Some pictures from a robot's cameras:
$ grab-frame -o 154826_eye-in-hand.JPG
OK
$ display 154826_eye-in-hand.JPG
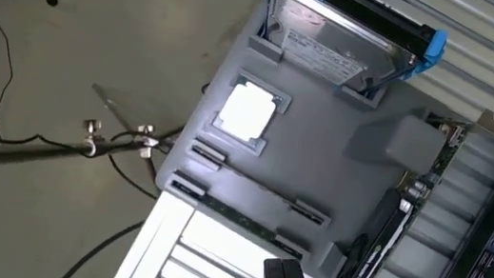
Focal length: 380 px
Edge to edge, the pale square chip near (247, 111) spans 4.2 cm.
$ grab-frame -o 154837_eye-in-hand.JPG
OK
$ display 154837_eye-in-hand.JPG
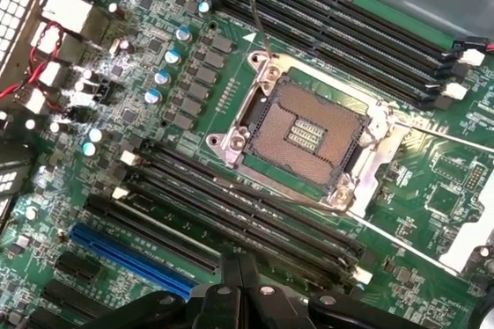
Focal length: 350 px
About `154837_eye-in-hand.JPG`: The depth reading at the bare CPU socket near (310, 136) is 20.9 cm.
